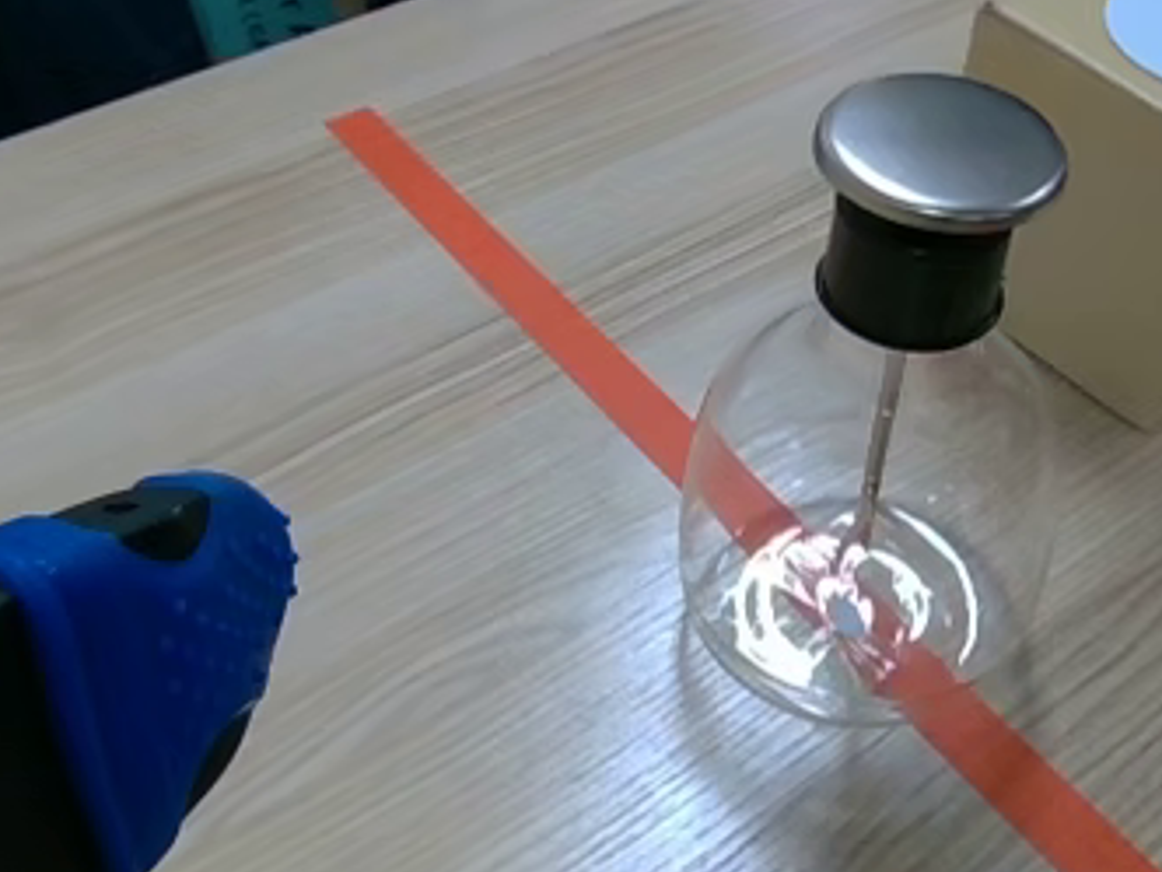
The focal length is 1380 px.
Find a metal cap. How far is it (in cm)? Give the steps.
Location: (939, 152)
Edges: (817, 154), (1065, 154)
Size in pixels = 1065 - 817 = 248 px
Physical size ~ 4.8 cm
Depth = focal length * physical size / size in pixels = 1380 * 4.8 / 248 = 26.7 cm
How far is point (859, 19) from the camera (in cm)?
57.6
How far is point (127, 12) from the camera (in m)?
0.559
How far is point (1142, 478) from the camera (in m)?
0.415
